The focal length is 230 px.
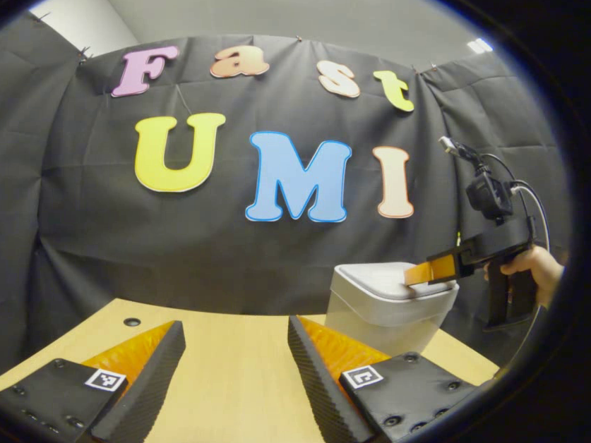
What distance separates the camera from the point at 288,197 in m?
0.749

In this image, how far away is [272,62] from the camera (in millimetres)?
735

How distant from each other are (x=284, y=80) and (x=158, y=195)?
70.8 centimetres

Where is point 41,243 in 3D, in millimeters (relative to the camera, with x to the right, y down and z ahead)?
(-1087, 113, 504)

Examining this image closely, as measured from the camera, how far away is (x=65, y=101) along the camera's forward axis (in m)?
0.498

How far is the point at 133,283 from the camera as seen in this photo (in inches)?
24.83

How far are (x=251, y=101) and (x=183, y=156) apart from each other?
34.5 cm

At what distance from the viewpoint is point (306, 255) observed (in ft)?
2.519

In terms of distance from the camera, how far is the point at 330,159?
0.783m

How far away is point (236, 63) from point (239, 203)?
2.257 ft

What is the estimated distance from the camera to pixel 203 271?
692 mm

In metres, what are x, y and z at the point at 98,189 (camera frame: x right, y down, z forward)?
(-0.708, -0.143, 0.588)

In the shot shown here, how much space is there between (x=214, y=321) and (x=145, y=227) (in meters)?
0.437

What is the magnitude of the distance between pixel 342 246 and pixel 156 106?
91.7cm

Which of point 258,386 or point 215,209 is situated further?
point 215,209

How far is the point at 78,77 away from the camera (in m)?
0.503

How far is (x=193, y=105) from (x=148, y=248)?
0.624 m

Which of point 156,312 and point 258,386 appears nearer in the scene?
point 258,386

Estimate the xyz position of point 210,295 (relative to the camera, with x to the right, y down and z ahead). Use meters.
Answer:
(-0.279, 0.296, 0.700)

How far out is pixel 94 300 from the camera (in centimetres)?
58.4
